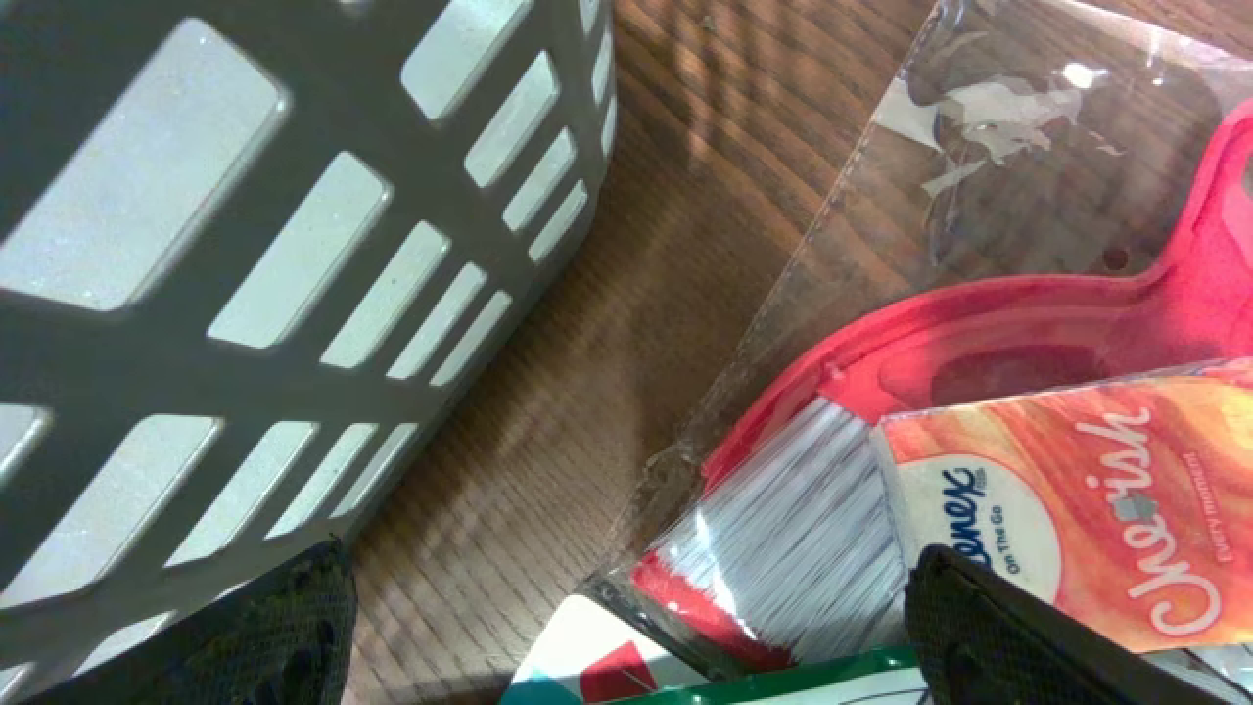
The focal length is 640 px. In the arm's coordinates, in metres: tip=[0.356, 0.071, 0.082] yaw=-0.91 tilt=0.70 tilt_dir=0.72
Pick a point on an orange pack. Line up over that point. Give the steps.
Orange pack: at (1081, 486)
Going straight down, the gripper lands at: (645, 548)
Offset right in the image ≈ 0.091 m
Offset up in the image ≈ 0.014 m
Image right, in the arm's axes = (cos(yaw), sin(yaw)) = (cos(-0.91), sin(-0.91)) = (0.614, -0.790)
Image up, in the arm's axes = (-sin(yaw), cos(yaw)) = (0.790, 0.614)
Move = offset right * image right + offset up * image up = 0.091 * (0.614, -0.790) + 0.014 * (0.790, 0.614) = (0.067, -0.063) m
New position = tip + move = (0.356, 0.071) + (0.067, -0.063) = (0.423, 0.008) m
Distance to move = sqrt(0.067^2 + (-0.063)^2) = 0.092 m
Already lined up (within 0.02 m)? 0.092 >= 0.02, so no
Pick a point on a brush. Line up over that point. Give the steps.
Brush: at (776, 568)
Going straight down, the gripper lands at: (645, 548)
Offset right in the image ≈ 0.036 m
Offset up in the image ≈ -0.005 m
Image right, in the arm's axes = (cos(yaw), sin(yaw)) = (cos(-0.91), sin(-0.91)) = (0.614, -0.790)
Image up, in the arm's axes = (-sin(yaw), cos(yaw)) = (0.790, 0.614)
Move = offset right * image right + offset up * image up = 0.036 * (0.614, -0.790) + (-0.005) * (0.790, 0.614) = (0.018, -0.032) m
New position = tip + move = (0.356, 0.071) + (0.018, -0.032) = (0.374, 0.039) m
Distance to move = sqrt(0.018^2 + (-0.032)^2) = 0.037 m
Already lined up (within 0.02 m)? 0.037 >= 0.02, so no
